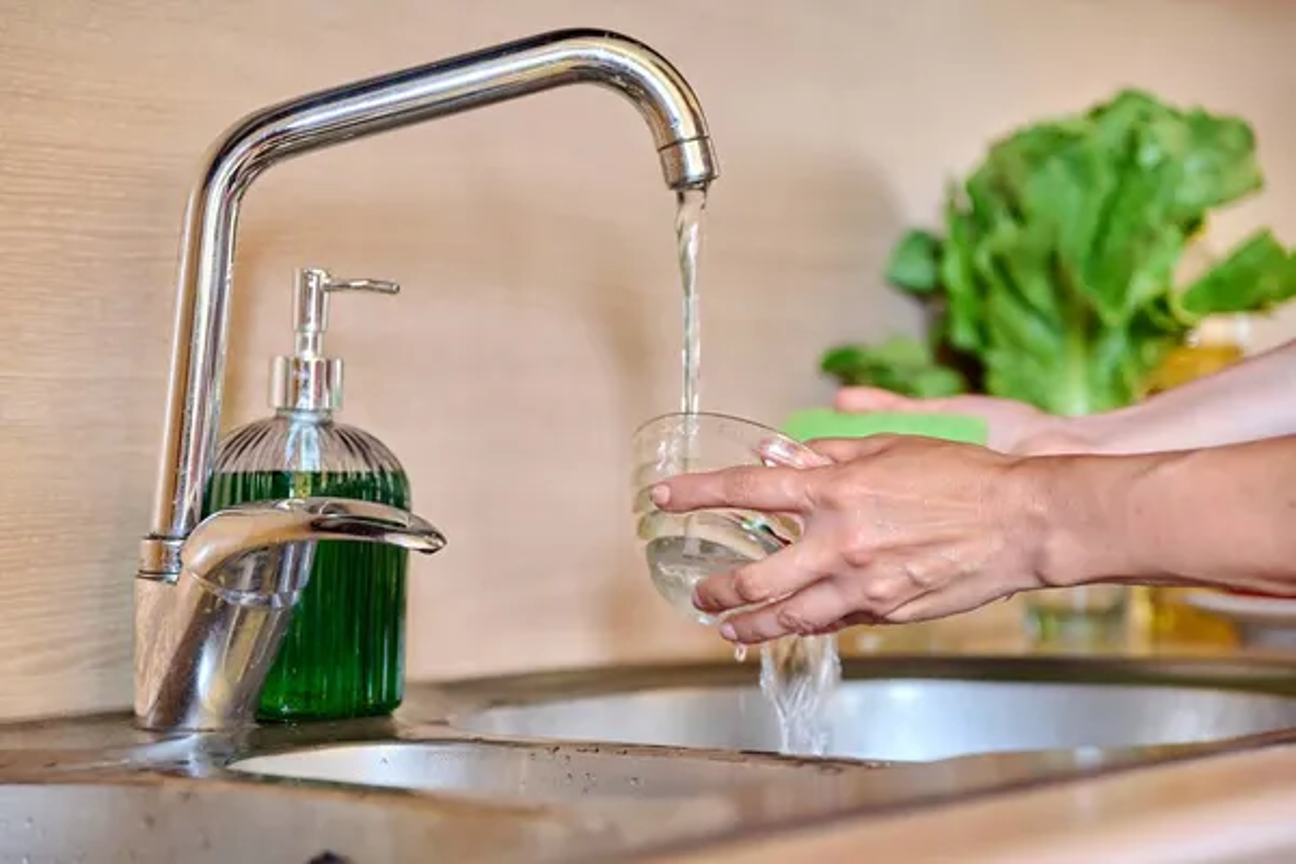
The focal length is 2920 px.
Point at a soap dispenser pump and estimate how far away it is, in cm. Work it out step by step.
Position in the image: (342, 575)
Endpoints: (299, 273), (346, 713)
Size in pixels = sqrt((346 - 299)**2 + (713 - 273)**2) = 443 px
Real size ~ 18.4 cm
Depth = focal length * real size / size in pixels = 2920 * 18.4 / 443 = 121.3 cm
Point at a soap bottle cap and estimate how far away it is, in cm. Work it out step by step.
Position in the image: (307, 355)
Endpoints: (294, 409), (333, 277)
Size in pixels = sqrt((333 - 294)**2 + (409 - 277)**2) = 138 px
Real size ~ 5.7 cm
Depth = focal length * real size / size in pixels = 2920 * 5.7 / 138 = 120.6 cm
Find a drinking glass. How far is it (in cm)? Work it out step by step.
Position in the image: (707, 528)
Endpoints: (679, 610), (731, 417)
Size in pixels = sqrt((731 - 679)**2 + (610 - 417)**2) = 200 px
Real size ~ 8.1 cm
Depth = focal length * real size / size in pixels = 2920 * 8.1 / 200 = 118.3 cm
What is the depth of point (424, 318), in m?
1.364
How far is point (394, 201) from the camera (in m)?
1.350
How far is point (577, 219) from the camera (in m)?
1.445
